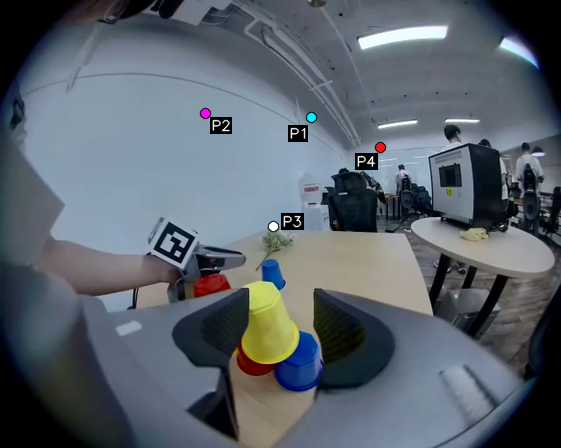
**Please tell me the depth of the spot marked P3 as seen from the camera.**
1.42 m

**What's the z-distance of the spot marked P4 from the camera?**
3.78 m

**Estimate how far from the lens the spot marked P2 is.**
0.79 m

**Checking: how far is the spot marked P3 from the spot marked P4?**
5.24 m

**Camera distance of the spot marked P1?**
2.27 m

